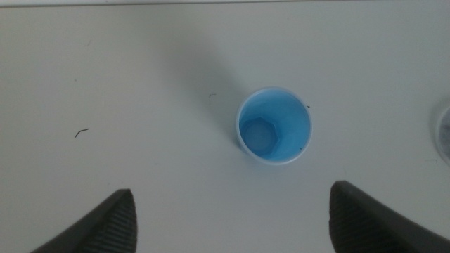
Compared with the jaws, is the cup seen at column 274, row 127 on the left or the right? It's right for the cup seen at column 274, row 127.
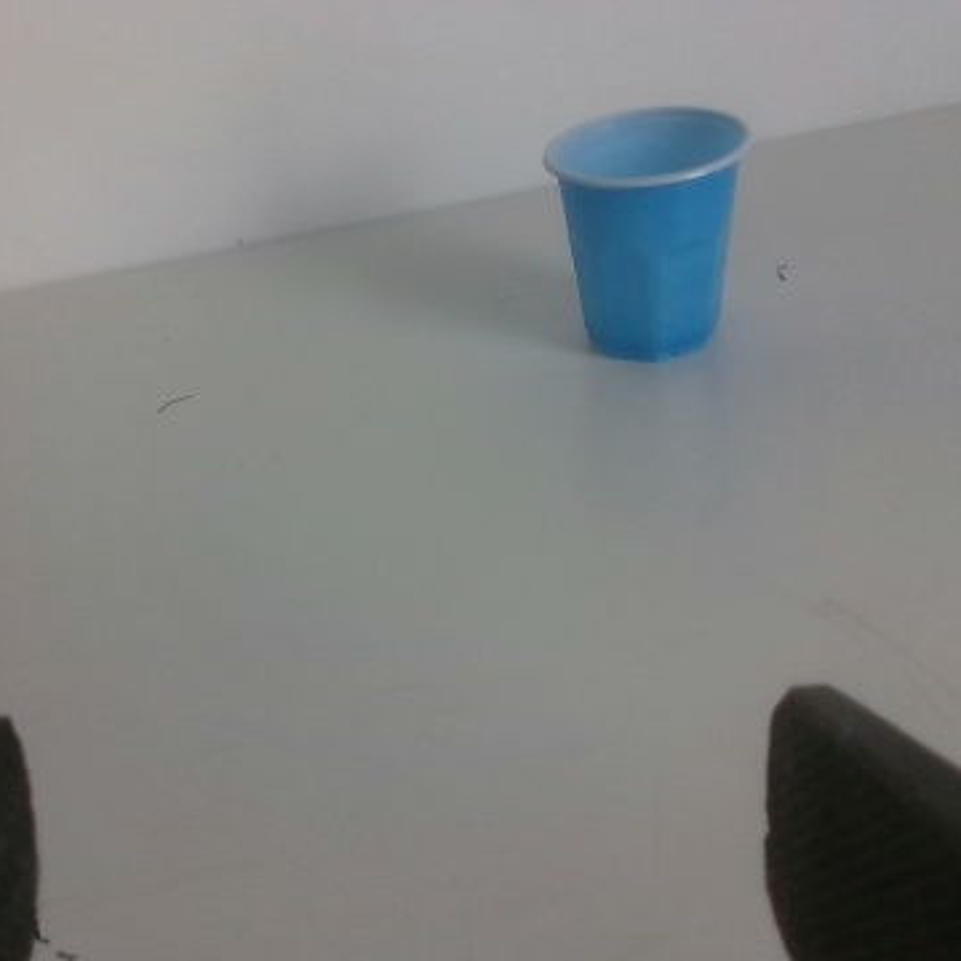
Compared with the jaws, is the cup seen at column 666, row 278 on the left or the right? It's right for the cup seen at column 666, row 278.
